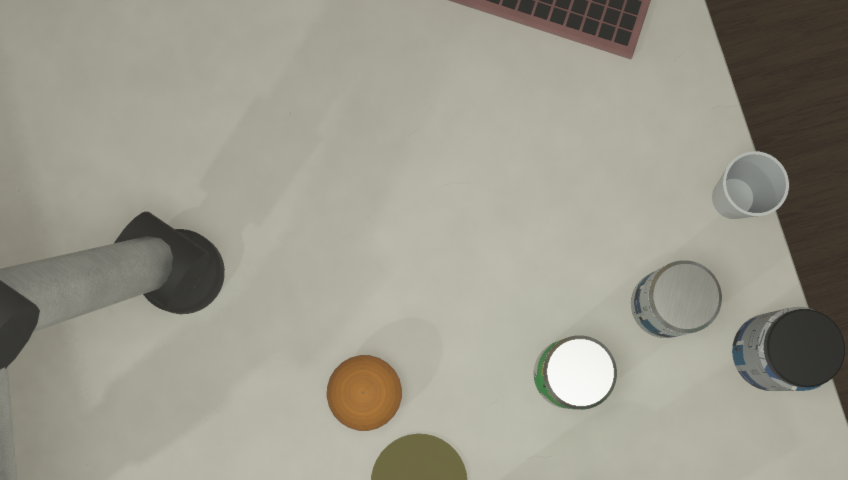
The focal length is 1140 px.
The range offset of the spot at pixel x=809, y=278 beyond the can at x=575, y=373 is 3.5 feet.
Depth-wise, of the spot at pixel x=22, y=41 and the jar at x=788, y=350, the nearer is the jar at x=788, y=350.
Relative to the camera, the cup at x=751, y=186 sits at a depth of 4.1 feet.
